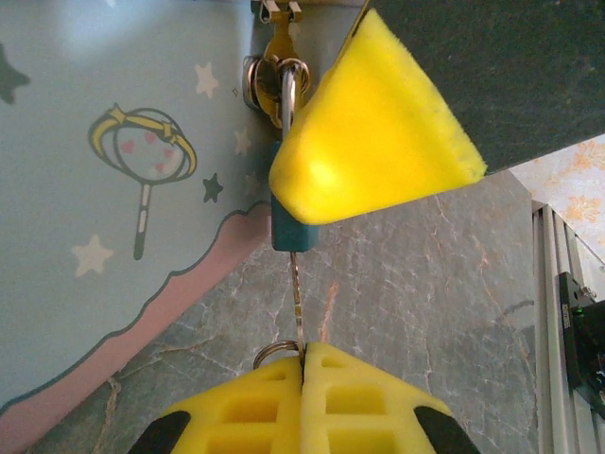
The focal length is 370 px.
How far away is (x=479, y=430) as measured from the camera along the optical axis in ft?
0.78

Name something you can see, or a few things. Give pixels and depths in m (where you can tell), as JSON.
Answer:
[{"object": "thin silvery key", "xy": [298, 303]}, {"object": "pale blue cartoon tin", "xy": [104, 142]}, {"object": "small teal padlock", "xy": [286, 233], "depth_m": 0.089}]

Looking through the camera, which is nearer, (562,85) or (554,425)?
(562,85)

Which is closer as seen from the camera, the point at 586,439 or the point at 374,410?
the point at 374,410

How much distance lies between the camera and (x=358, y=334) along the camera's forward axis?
0.731 feet

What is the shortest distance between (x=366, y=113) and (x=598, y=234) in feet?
2.55

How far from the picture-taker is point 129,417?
13.4 centimetres

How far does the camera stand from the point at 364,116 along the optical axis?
0.07 m

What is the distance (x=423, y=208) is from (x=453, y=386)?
0.17m

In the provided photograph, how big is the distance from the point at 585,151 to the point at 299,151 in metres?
0.72

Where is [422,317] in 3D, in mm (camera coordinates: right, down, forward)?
(90, 64, 268)

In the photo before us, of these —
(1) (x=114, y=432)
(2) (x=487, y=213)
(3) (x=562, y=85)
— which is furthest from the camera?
(2) (x=487, y=213)

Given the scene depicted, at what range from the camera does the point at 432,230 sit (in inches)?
13.74

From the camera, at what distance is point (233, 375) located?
16.5 cm

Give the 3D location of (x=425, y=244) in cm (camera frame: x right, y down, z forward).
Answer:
(11.3, 1.5, 32.7)

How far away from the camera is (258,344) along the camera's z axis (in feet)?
0.59

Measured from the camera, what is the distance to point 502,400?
27.0cm
